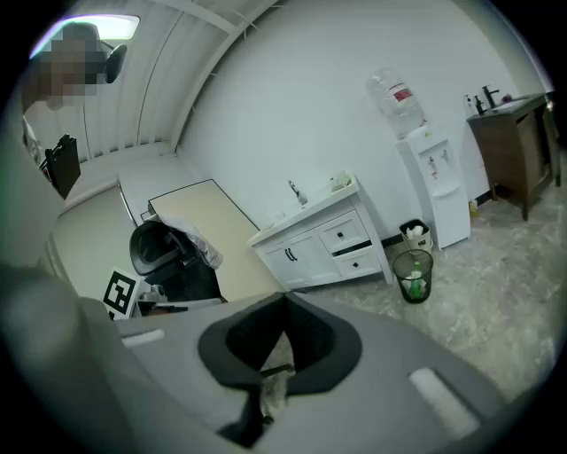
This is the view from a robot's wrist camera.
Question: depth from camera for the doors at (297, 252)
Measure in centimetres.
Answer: It's 103.4cm away.

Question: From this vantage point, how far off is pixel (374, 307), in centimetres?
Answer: Depth: 73.5cm.

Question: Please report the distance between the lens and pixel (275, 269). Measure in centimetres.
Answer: 124.1cm or so.

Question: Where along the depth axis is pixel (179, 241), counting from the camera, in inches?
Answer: Looks like 16.7in.

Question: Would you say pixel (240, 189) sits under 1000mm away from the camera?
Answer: No.

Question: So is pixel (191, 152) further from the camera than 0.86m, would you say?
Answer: Yes.

